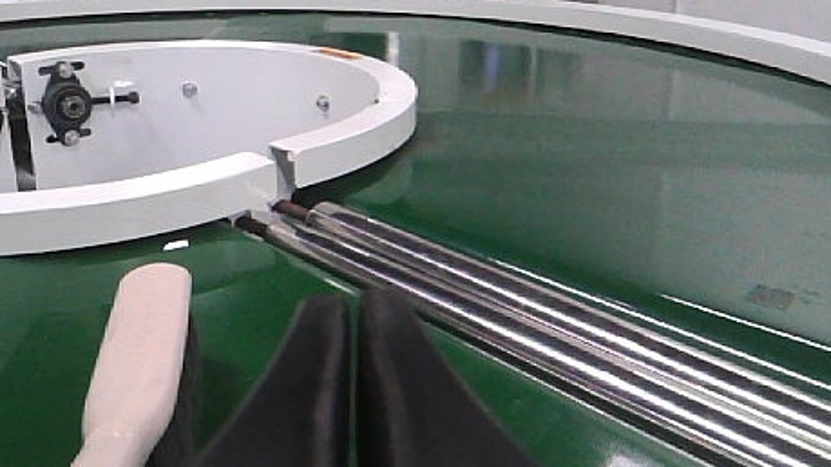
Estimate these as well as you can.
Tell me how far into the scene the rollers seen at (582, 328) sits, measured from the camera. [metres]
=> 0.517
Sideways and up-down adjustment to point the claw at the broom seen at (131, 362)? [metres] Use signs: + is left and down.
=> (0.090, 0.161)
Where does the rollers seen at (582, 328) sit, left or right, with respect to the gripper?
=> right
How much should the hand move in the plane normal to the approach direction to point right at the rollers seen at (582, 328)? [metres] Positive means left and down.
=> (-0.139, 0.222)
